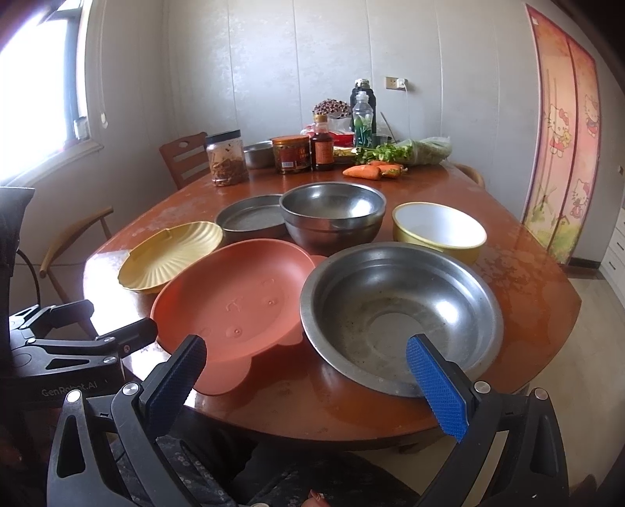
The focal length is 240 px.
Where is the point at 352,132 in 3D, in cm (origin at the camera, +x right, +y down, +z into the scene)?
(16.2, -49.0, 77.0)

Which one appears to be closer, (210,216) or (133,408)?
(133,408)

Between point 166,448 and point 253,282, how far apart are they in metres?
0.245

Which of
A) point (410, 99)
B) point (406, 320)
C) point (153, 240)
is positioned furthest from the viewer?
point (410, 99)

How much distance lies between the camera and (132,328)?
122 millimetres

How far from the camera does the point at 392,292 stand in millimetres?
206

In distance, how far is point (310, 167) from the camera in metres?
0.606

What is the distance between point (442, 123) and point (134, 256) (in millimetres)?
1465

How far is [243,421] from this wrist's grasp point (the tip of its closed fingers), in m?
0.077

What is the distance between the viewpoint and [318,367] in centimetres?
16.3

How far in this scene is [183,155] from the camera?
3.881 ft

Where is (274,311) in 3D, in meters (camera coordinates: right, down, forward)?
(-0.029, 0.039, 0.205)

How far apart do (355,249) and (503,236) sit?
0.290 metres

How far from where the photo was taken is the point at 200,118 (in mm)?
1217

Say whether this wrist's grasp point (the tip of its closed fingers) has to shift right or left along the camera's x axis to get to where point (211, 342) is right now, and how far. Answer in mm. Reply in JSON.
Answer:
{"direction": "left", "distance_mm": 79}

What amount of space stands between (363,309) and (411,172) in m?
0.532

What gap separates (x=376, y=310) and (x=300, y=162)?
0.494m

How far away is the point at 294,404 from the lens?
140mm

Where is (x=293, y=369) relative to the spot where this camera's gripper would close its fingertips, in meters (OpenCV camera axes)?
(-0.011, 0.037, 0.034)

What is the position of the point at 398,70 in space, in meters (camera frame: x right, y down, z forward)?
(0.481, -1.044, 0.891)

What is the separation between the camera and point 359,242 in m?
0.237

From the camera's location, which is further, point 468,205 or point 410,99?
point 410,99

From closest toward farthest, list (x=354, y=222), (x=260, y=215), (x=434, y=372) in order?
1. (x=434, y=372)
2. (x=354, y=222)
3. (x=260, y=215)

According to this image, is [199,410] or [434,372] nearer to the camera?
[434,372]

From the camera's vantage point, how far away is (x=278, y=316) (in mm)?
201

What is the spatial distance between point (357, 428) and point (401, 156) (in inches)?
24.81

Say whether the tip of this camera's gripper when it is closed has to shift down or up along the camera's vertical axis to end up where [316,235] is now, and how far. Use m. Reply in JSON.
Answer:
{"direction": "up", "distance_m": 0.067}
